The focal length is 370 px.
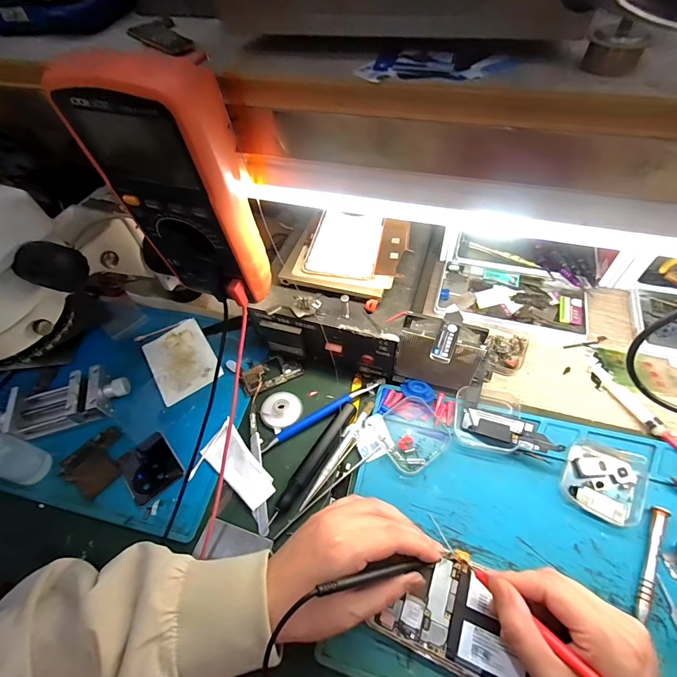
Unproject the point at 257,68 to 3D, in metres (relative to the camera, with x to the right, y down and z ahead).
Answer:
(-0.046, -0.155, 0.211)

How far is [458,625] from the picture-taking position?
28.4cm

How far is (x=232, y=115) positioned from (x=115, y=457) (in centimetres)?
35.6

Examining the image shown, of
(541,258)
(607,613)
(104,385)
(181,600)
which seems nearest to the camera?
(607,613)

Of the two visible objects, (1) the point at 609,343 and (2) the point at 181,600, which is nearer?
(2) the point at 181,600

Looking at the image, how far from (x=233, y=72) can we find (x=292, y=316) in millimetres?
207

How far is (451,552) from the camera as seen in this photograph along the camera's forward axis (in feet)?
1.01

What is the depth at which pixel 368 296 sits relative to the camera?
36.8cm

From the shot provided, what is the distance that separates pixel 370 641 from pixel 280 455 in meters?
0.17

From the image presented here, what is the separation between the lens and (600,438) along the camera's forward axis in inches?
14.28

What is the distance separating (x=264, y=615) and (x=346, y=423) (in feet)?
0.58

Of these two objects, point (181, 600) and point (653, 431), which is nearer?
point (181, 600)

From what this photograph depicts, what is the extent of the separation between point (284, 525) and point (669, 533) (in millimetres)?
333

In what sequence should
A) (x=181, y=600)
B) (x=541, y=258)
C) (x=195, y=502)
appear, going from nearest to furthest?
(x=181, y=600)
(x=195, y=502)
(x=541, y=258)

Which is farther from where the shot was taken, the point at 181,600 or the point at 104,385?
the point at 104,385

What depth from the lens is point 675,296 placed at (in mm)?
451

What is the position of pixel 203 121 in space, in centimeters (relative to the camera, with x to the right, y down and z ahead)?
(-7.1, -11.5, 19.4)

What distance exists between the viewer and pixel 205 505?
0.36 m

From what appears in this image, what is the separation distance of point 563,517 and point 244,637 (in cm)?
28.1

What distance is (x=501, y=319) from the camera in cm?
44.8

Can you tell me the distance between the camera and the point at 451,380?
383mm

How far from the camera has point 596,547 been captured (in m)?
0.31

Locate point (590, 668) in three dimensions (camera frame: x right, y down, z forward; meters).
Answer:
(0.149, 0.195, 0.216)
